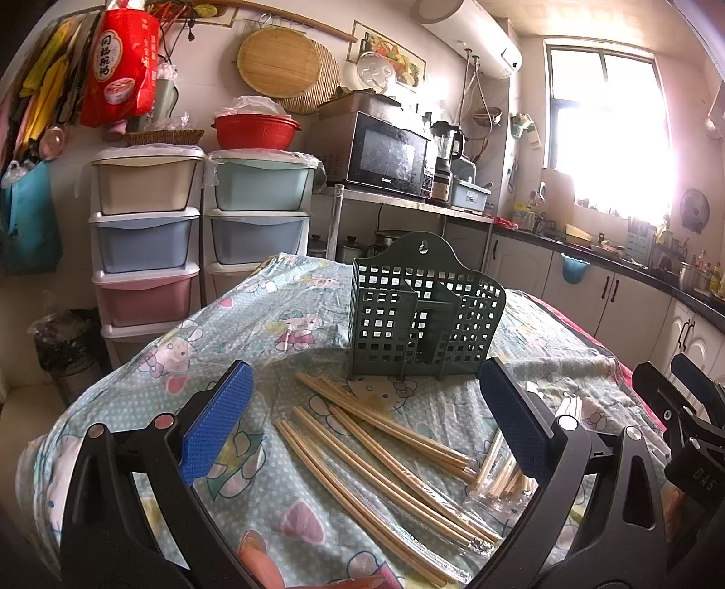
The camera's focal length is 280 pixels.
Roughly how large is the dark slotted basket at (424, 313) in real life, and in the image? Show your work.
Actual span ≈ 17.4 cm
Edges: (423, 374), (432, 233)
Span in the image = √((432 − 423)² + (374 − 233)²) = 141 px
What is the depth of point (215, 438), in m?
0.072
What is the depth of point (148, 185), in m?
0.533
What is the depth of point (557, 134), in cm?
162.6
